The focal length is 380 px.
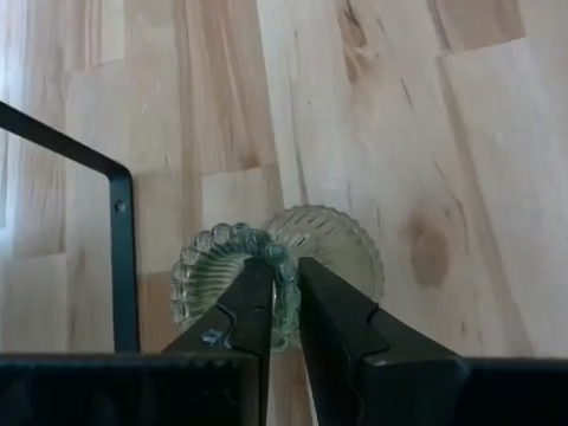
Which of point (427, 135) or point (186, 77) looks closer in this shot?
point (427, 135)

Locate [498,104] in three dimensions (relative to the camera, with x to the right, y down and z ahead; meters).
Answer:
(0.096, -0.049, 0.182)

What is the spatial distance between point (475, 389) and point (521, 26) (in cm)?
20.3

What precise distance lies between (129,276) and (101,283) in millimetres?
18

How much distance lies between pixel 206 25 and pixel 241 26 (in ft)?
0.069

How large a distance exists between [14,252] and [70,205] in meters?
0.044

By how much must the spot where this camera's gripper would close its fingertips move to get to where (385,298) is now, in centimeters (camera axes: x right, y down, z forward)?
(4.5, 1.8, 6.5)

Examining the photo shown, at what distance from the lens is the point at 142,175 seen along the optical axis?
0.663 feet

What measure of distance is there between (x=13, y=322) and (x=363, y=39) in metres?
0.240

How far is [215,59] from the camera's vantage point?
0.207 meters

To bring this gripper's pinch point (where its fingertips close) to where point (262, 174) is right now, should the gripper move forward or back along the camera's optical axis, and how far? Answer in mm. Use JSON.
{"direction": "forward", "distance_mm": 83}

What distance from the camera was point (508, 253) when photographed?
171 millimetres

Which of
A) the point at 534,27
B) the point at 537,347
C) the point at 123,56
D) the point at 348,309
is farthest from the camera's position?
the point at 123,56

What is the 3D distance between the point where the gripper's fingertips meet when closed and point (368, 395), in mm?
56

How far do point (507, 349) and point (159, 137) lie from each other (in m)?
0.191

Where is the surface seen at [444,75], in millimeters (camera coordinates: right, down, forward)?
(75, -65, 188)

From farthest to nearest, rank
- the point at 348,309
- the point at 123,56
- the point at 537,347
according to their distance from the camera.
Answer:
the point at 123,56, the point at 537,347, the point at 348,309

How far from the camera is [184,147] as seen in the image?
0.201 m

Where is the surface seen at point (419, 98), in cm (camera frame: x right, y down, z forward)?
(6.3, -5.4, 18.8)

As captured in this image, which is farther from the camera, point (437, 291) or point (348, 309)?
point (437, 291)

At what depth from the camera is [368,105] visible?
0.190 m

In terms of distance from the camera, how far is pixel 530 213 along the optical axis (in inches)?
6.79

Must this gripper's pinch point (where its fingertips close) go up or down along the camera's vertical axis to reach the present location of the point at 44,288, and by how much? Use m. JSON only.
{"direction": "down", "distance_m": 0.021}

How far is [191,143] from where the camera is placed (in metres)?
0.201

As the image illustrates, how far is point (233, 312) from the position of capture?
0.072 meters

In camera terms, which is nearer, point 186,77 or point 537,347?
point 537,347

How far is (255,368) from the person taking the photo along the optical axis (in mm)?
53
